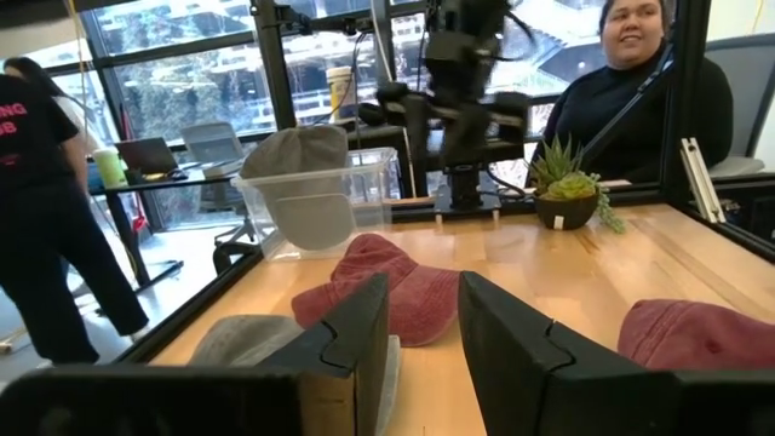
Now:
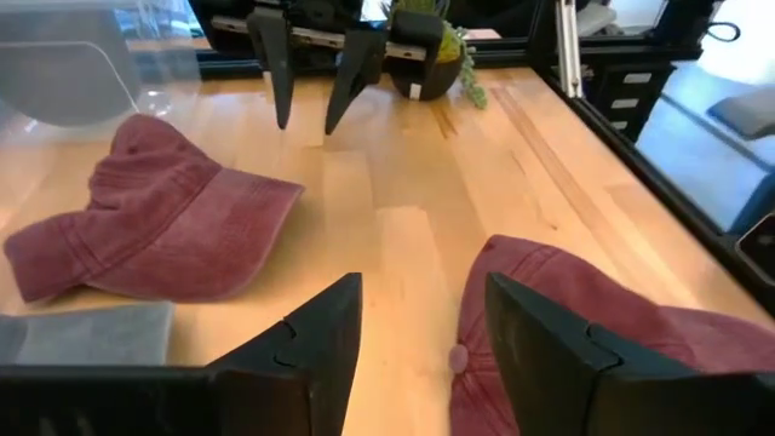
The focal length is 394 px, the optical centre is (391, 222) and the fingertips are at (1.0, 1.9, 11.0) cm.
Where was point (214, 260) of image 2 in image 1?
[419, 315]
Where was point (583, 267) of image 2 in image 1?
[724, 311]
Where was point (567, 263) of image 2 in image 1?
[708, 308]
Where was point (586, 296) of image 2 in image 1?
[730, 331]
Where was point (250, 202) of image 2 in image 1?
[443, 279]
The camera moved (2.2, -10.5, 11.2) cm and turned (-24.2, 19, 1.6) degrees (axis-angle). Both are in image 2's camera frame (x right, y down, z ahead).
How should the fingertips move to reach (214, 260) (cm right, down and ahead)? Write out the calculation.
In image 1: (419, 315)
Lens distortion: small
With the camera's turn undone = (419, 315) rotated by (24.2, -19, -1.6) degrees = (284, 146)
Disparity in y = 146 - 260 = -114 px
Pixels from centre = 146 - 222 = -76 px
Depth = (focal length × move down - pixels from centre × move ahead) / disparity = (394 × (-10.5) - (-76) × 11.2) / (-114) = (-4137 - (-851.2)) / (-114) = -3285.8 / (-114) = 28.8 cm
Right of the camera = (x - centre x) × depth / focal length = (214 - 391) × 28.8 / 394 = -12.9 cm
Down from the camera = (y - centre y) × depth / focal length = (260 - 222) × 28.8 / 394 = 2.8 cm
Offset = (right, down, depth) - fingertips = (-12.9, 2.8, 28.8) - (1.0, 1.9, 11.0) = (-13.9, 0.9, 17.8) cm
Between the fingers? no
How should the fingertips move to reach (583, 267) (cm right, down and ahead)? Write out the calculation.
In image 1: (724, 311)
Lens distortion: small
With the camera's turn undone = (724, 311) rotated by (24.2, -19, -1.6) degrees = (543, 134)
Disparity in y = 134 - 267 = -133 px
Pixels from centre = 134 - 222 = -88 px
Depth = (focal length × move down - pixels from centre × move ahead) / disparity = (394 × (-10.5) - (-88) × 11.2) / (-133) = (-4137 - (-985.6)) / (-133) = -3151.4 / (-133) = 23.7 cm
Right of the camera = (x - centre x) × depth / focal length = (583 - 391) × 23.7 / 394 = 11.5 cm
Down from the camera = (y - centre y) × depth / focal length = (267 - 222) × 23.7 / 394 = 2.7 cm
Offset = (right, down, depth) - fingertips = (11.5, 2.7, 23.7) - (1.0, 1.9, 11.0) = (10.5, 0.8, 12.7) cm
Between the fingers? no
